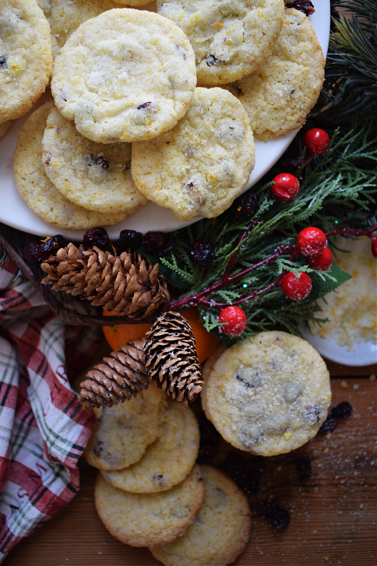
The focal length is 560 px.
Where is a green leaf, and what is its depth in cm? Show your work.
Position in the image: (327, 282)
Endpoints: (308, 296), (345, 271)
Size in the image = sqrt((345 - 308)^2 + (296 - 271)^2) = 45 px
Actual size ≈ 2.7 cm
Distance from the camera = focal length * actual size / size in the image = 560 * 2.7 / 45 = 33.6 cm
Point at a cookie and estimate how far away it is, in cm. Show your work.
Position in the image: (124, 76)
Endpoints: (55, 101), (193, 52)
Size in the image = sqrt((193 - 55)^2 + (101 - 52)^2) = 146 px
Actual size ≈ 7.2 cm
Distance from the camera = focal length * actual size / size in the image = 560 * 7.2 / 146 = 27.6 cm
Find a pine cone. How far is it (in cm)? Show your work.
Position in the image: (108, 280)
Endpoints: (43, 263), (168, 296)
Size in the image = sqrt((168 - 43)^2 + (296 - 263)^2) = 129 px
Actual size ≈ 6.6 cm
Distance from the camera = focal length * actual size / size in the image = 560 * 6.6 / 129 = 28.7 cm
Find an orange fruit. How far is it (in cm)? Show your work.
Position in the image: (140, 329)
Endpoints: (102, 328), (216, 336)
Size in the image = sqrt((216 - 102)^2 + (336 - 328)^2) = 114 px
Actual size ≈ 6.9 cm
Distance from the camera = focal length * actual size / size in the image = 560 * 6.9 / 114 = 33.9 cm
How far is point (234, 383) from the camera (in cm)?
33.1
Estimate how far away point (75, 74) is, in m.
0.278
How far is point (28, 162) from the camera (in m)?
0.295
